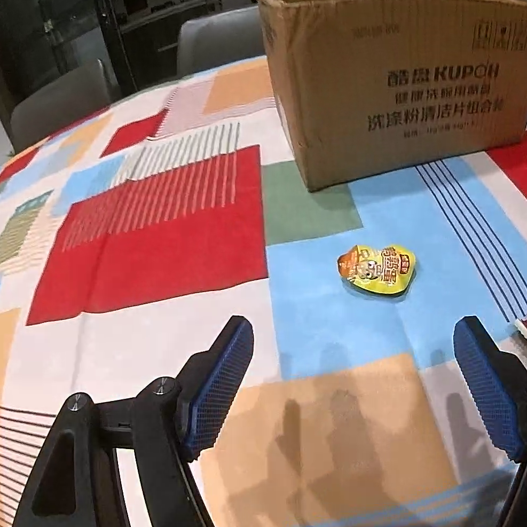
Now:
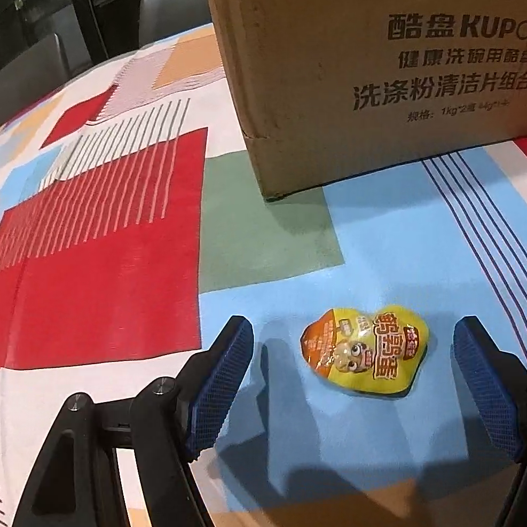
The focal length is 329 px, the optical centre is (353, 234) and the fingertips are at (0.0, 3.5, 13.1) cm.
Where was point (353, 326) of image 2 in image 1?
[369, 252]
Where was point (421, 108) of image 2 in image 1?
[411, 128]
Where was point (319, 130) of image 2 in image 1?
[346, 144]
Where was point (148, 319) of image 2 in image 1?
[225, 264]
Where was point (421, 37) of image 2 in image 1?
[408, 83]
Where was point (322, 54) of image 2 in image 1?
[349, 97]
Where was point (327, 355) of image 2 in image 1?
[353, 270]
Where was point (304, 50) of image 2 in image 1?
[338, 96]
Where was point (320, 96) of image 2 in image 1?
[347, 123]
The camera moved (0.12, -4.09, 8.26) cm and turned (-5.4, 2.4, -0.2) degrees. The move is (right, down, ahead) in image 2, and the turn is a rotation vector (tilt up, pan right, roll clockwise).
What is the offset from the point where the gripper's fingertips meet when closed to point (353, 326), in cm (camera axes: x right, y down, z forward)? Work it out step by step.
Same point in image 1: (369, 252)
Lens distortion: small
Corrected for the turn = (369, 252) rotated by (5.4, -2.4, 0.2) degrees = (355, 221)
Disparity in y = 221 - 326 = -105 px
Pixels from centre = 221 - 234 = -13 px
Depth = (focal length × move down - pixels from centre × move ahead) / disparity = (329 × (-4.09) - (-13) × 8.26) / (-105) = (-1345.61 - (-107.38)) / (-105) = -1238.23 / (-105) = 11.8 cm
Right of the camera = (x - centre x) × depth / focal length = (353 - 353) × 11.8 / 329 = 0.0 cm
Down from the camera = (y - centre y) × depth / focal length = (326 - 234) × 11.8 / 329 = 3.3 cm
Offset = (right, down, depth) - fingertips = (0.0, 3.3, 11.8) - (0.0, 3.5, 13.1) = (0.0, -0.2, -1.3) cm
Between the fingers? yes
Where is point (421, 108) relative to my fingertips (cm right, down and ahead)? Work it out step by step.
Same point in image 1: (411, 128)
Lens distortion: small
Corrected for the turn = (411, 128) rotated by (5.4, -2.4, 0.2) degrees = (399, 94)
Disparity in x = 399 - 421 = -22 px
Pixels from centre = 399 - 353 = 46 px
Depth = (focal length × move right - pixels from centre × move ahead) / disparity = (329 × 0.12 - 46 × 8.26) / (-22) = (39.48 - 379.96) / (-22) = -340.48 / (-22) = 15.5 cm
Right of the camera ≈ 3.4 cm
Down from the camera ≈ -6.4 cm
Offset = (right, down, depth) - fingertips = (3.4, -6.4, 15.5) - (0.0, 3.5, 13.1) = (3.4, -9.9, 2.4) cm
Between the fingers? no
